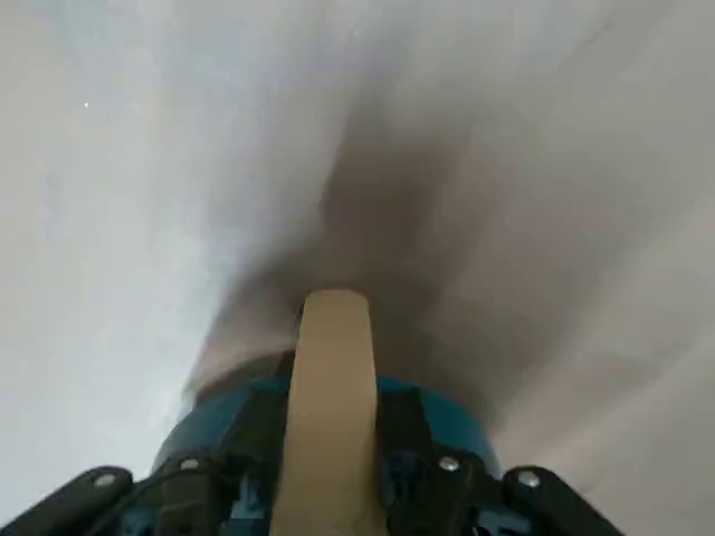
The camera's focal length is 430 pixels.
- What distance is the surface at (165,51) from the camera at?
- about 16.4 cm
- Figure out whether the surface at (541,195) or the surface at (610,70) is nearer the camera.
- the surface at (610,70)
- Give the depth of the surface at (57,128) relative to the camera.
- about 17.9 cm
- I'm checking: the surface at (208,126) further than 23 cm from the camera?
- no
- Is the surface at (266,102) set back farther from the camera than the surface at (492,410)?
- no
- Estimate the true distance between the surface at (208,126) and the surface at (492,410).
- about 24.0 cm
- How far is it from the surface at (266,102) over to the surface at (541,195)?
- about 12.9 cm
